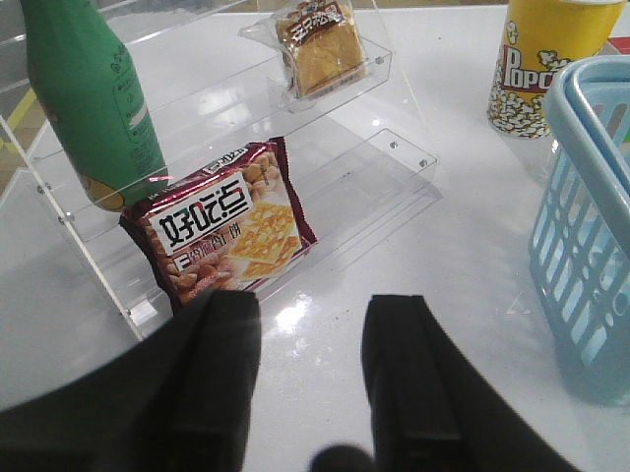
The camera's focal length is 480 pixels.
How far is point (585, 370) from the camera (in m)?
0.37
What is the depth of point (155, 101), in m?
0.68
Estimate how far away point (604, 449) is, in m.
0.35
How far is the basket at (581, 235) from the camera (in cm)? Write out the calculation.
True size: about 24.1 cm
Opposite edges: (579, 61), (579, 379)
Size in the image = 379 - 61 = 318 px
Depth = focal length * true size / size in the image = 480 * 24.1 / 318 = 36.4 cm
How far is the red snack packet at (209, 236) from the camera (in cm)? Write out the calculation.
True size: about 13.7 cm
Opposite edges: (152, 265), (295, 193)
Size in the image = sqrt((295 - 152)^2 + (265 - 193)^2) = 160 px
Depth = focal length * true size / size in the image = 480 * 13.7 / 160 = 41.1 cm
